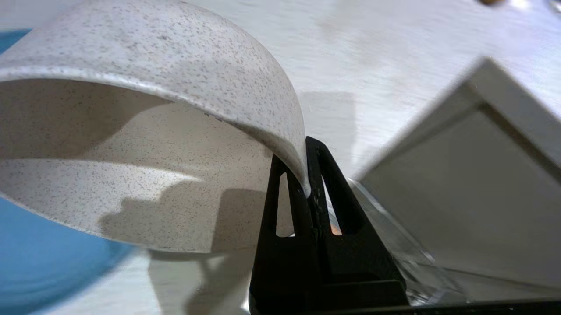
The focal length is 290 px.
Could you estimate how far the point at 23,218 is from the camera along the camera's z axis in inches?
8.28

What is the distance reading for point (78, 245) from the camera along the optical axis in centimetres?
20.8

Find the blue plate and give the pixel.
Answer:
[40,257]

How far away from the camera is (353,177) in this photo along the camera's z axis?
26.0 cm

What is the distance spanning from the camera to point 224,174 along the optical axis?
0.175m

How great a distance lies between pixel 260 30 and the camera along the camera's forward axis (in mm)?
277

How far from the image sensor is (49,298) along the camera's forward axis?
199mm

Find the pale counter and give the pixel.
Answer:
(373,47)
